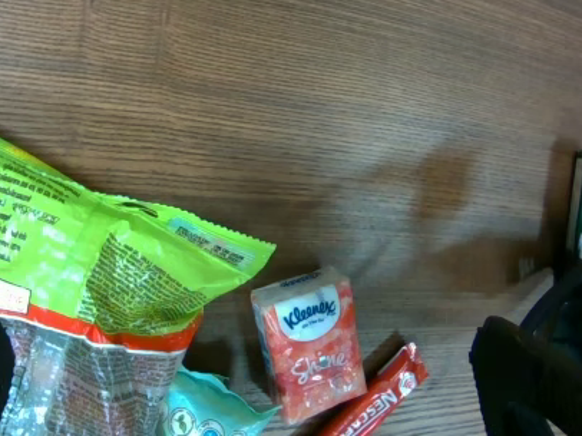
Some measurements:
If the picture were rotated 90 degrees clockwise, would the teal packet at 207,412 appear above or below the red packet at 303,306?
Above.
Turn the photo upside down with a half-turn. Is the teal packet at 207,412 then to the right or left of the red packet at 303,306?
Right.
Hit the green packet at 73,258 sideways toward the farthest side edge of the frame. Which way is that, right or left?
Right.
